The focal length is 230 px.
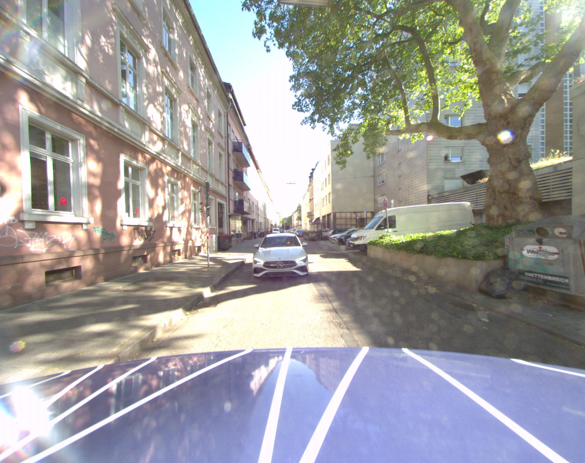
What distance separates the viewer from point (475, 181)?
16971 mm

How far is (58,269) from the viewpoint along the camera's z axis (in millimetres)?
4667

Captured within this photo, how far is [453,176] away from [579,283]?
1963cm

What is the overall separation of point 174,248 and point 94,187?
429 centimetres

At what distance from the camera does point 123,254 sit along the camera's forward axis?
6.56m

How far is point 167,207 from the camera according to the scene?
1011 cm

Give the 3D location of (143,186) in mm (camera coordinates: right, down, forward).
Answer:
(-5168, -1537, 7728)

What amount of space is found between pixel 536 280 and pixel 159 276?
948cm

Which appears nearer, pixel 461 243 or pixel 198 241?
pixel 461 243

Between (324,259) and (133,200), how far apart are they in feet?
29.1

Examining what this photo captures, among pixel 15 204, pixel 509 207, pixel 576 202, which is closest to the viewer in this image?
pixel 15 204

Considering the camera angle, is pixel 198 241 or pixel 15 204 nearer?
pixel 15 204

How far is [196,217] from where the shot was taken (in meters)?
12.7

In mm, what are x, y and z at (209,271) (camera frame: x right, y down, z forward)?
(-3078, 1498, 8317)

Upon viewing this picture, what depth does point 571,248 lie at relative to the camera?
12.8 feet

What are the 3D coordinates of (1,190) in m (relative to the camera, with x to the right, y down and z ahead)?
(-5.01, -0.70, 3.82)

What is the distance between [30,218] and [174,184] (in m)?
5.81

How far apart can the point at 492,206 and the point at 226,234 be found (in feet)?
53.1

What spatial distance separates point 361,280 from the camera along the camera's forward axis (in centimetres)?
739

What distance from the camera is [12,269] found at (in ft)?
12.6

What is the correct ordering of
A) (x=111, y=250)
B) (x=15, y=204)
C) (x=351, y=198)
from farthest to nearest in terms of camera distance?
(x=351, y=198) → (x=111, y=250) → (x=15, y=204)

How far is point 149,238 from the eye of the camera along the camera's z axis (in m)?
7.91

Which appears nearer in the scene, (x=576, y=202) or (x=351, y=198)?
(x=576, y=202)
